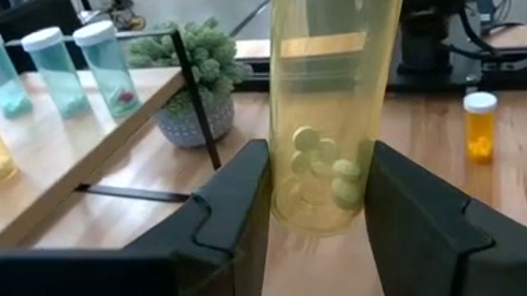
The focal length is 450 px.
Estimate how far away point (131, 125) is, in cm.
31.3
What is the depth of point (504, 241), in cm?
6.2
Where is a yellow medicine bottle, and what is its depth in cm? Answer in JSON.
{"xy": [481, 102], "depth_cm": 39.0}
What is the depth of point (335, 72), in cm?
9.2
